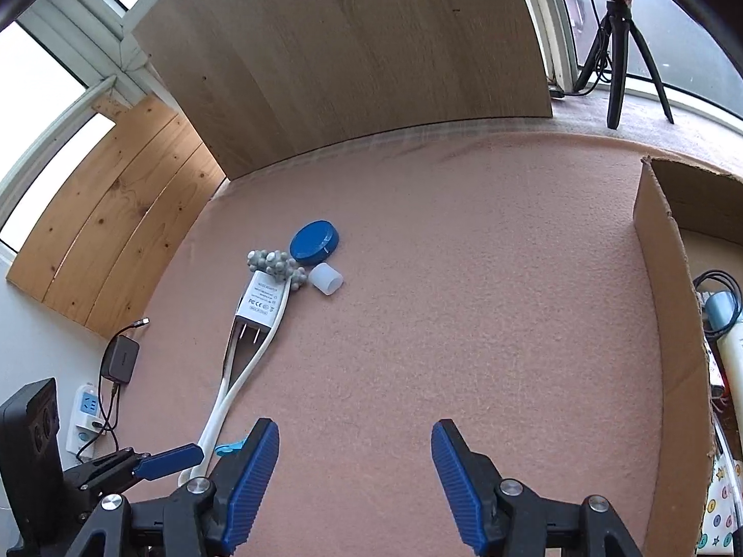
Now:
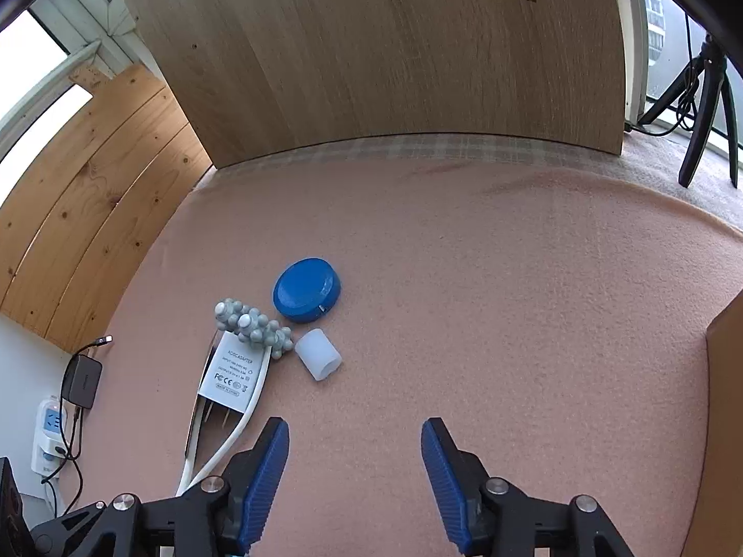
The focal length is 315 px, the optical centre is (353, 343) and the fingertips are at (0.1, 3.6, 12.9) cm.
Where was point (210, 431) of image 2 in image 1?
[243, 355]
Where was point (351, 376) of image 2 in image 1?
[351, 288]
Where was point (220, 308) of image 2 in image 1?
[251, 255]
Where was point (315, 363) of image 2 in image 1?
[323, 282]
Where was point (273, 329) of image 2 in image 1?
[292, 265]
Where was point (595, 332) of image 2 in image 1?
[528, 230]
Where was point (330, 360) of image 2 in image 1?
[334, 277]
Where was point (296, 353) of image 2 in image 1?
[309, 281]
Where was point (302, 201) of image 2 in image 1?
[306, 190]
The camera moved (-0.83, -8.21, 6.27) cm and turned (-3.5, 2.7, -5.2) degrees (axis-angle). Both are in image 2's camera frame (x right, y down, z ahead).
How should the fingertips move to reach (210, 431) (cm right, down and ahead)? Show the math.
Same point in image 1: (243, 355)
Lens distortion: too large to triangulate
Depth by eye ≈ 21.7 cm
Right of the camera ≈ -11.0 cm
Down from the camera ≈ 6.7 cm
Offset = (right, down, depth) - fingertips = (-11.0, 6.7, 21.7) - (0.1, 3.6, 12.9) = (-11.1, 3.1, 8.8) cm
Between the fingers? no
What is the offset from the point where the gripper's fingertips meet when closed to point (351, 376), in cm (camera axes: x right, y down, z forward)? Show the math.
Same point in image 1: (351, 288)
Lens distortion: small
Corrected for the turn = (351, 288) rotated by (3.5, -2.7, 5.2) degrees = (342, 267)
Shift in y = 267 - 376 = -109 px
Pixels from centre = 267 - 343 = -76 px
Depth = (focal length · move down - pixels from centre · move ahead) / shift = (315 · (-8.21) - (-76) · 6.27) / (-109) = (-2586.15 - (-476.52)) / (-109) = -2109.63 / (-109) = 19.4 cm
Right of the camera = (x - centre x) · depth / focal length = (351 - 353) · 19.4 / 315 = -0.1 cm
Down from the camera = (y - centre y) · depth / focal length = (376 - 343) · 19.4 / 315 = 2.0 cm
Offset = (right, down, depth) - fingertips = (-0.1, 2.0, 19.4) - (0.1, 3.6, 12.9) = (-0.2, -1.6, 6.5) cm
Between the fingers? no
